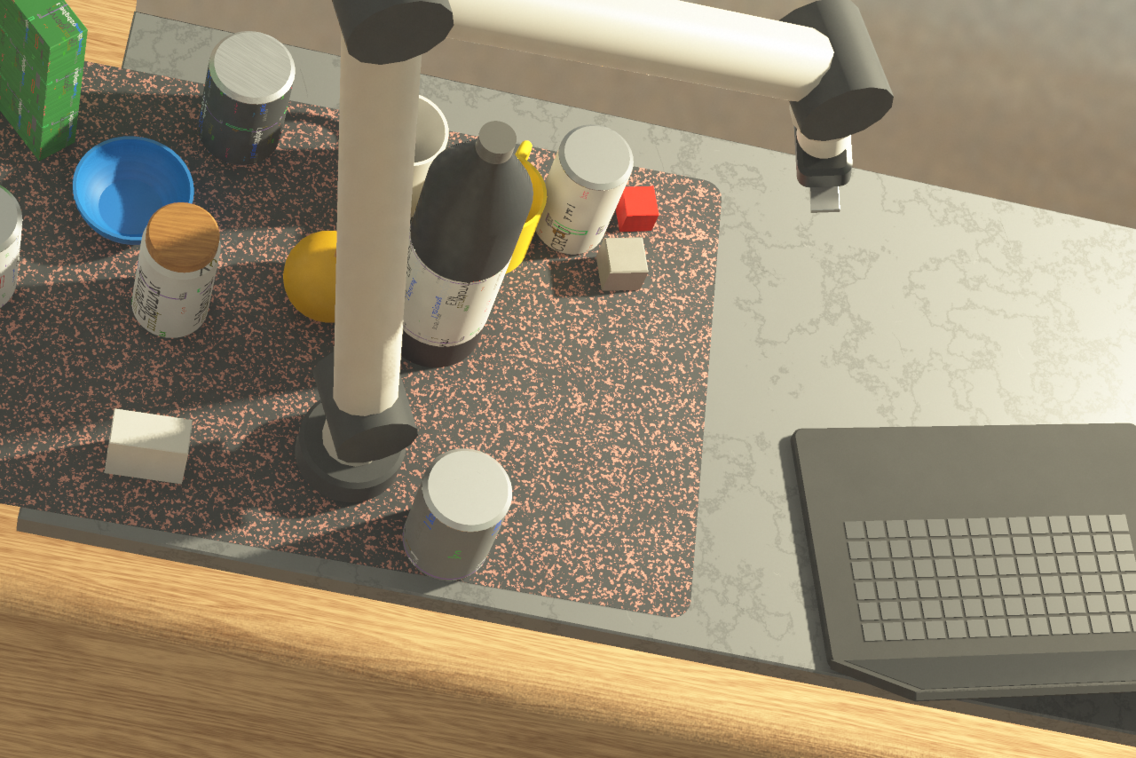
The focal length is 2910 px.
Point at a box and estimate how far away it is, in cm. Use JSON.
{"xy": [148, 446], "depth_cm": 236.5}
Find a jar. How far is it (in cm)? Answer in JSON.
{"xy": [176, 270], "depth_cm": 237.5}
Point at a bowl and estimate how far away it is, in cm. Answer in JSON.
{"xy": [129, 185], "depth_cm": 253.4}
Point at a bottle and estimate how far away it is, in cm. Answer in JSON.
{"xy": [462, 244], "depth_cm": 233.3}
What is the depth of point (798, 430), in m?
2.555
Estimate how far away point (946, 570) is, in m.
2.521
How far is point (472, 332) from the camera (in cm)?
248.3
